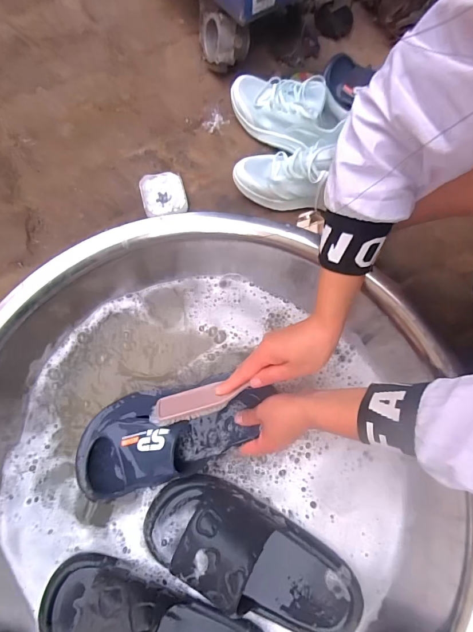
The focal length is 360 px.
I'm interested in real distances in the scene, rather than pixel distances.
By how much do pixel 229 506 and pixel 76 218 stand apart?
53.0cm

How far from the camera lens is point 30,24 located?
743mm

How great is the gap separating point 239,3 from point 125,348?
0.586 metres

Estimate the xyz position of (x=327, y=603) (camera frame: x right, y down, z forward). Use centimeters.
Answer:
(10.6, 33.6, 42.0)

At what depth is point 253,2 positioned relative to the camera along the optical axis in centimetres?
58.8

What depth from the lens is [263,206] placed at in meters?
0.643

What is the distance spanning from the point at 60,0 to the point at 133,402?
2.885 ft

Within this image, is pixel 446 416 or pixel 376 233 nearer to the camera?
pixel 446 416

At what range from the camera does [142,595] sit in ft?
1.267

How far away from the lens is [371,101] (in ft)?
1.019

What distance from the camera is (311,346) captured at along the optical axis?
1.356 feet

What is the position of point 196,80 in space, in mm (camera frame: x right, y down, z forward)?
(-82, -478, 729)

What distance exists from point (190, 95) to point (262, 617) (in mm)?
860

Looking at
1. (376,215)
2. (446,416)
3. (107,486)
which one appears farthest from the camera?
(107,486)

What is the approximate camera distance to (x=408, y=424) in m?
0.339

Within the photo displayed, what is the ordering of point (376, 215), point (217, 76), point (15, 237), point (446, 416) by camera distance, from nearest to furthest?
1. point (446, 416)
2. point (376, 215)
3. point (15, 237)
4. point (217, 76)

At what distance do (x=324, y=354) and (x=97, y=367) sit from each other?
1.038 feet

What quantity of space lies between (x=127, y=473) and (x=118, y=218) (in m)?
0.423

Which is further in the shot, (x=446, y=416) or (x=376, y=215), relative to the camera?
(x=376, y=215)

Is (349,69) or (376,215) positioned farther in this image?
(349,69)

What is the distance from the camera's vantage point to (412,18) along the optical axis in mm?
727

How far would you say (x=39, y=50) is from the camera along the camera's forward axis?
74.4cm

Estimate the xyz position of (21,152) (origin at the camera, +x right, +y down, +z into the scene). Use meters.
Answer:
(-0.401, -0.305, 0.669)
